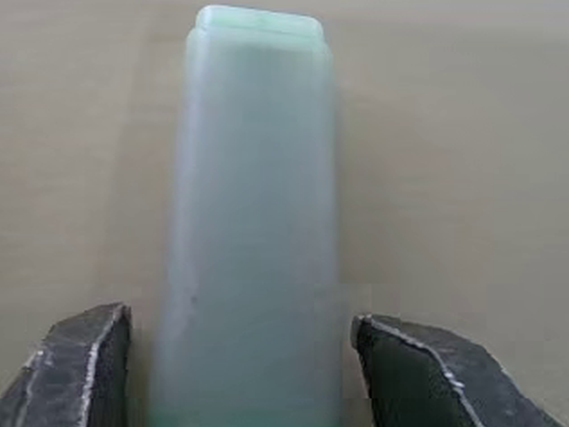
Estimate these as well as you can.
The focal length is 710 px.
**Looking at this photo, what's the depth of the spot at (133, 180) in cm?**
roughly 11.6 centimeters

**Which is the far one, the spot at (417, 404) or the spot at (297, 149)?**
the spot at (297, 149)

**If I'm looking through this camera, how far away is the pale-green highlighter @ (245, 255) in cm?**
roughly 9.7 centimeters

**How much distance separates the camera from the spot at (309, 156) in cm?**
roughly 10.7 centimeters

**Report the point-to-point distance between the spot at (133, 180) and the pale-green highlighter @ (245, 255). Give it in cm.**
roughly 2.9 centimeters

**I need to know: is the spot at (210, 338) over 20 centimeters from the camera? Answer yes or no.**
no

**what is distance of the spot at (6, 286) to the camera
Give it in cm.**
roughly 10.0 centimeters

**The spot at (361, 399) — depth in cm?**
roughly 10.0 centimeters

